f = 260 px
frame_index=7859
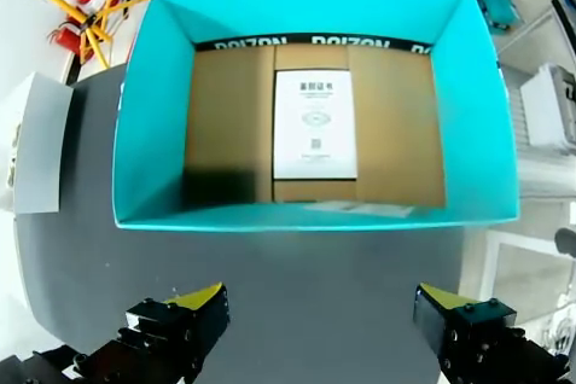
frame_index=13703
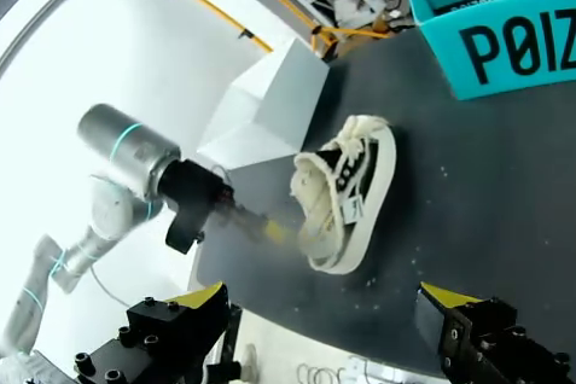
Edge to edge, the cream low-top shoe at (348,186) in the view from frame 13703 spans 14.2cm.
